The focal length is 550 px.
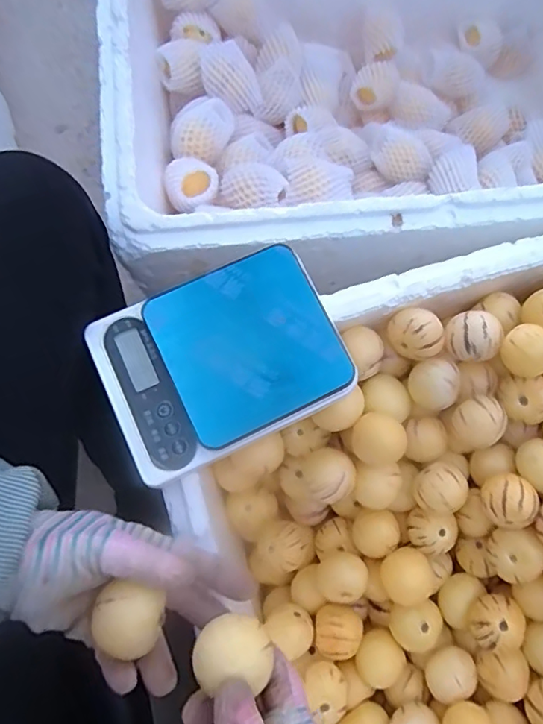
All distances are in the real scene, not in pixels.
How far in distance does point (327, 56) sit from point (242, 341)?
513mm

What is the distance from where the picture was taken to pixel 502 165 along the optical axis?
2.217 ft

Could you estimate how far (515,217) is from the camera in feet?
1.532

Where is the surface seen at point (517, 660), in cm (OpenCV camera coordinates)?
(21.5, 26.0, 46.9)

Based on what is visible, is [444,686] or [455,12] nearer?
[444,686]

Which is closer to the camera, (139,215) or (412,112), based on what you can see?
(139,215)

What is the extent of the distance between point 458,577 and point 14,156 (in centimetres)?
50.1

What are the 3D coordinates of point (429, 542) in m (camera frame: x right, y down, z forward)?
(0.138, 0.157, 0.473)

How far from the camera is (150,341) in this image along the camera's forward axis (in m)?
0.428

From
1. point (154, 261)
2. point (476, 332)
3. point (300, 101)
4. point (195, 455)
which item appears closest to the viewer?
point (195, 455)

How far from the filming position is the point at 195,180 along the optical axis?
1.894 ft

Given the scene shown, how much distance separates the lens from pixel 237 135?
627mm

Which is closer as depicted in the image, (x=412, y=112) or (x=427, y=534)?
(x=427, y=534)

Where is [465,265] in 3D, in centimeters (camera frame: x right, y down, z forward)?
(16.7, -8.4, 45.8)

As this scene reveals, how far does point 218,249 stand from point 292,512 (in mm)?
256

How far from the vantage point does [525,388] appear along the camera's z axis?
0.453m

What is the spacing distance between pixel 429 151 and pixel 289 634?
1.841 feet

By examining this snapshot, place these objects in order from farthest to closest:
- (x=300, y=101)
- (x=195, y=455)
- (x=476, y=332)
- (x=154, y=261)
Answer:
(x=300, y=101) > (x=154, y=261) > (x=476, y=332) > (x=195, y=455)

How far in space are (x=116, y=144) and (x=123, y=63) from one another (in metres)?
0.088

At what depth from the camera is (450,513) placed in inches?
18.08

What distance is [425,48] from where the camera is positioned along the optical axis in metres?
0.769

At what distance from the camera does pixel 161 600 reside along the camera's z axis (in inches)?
13.65

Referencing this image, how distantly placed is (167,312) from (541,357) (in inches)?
11.60
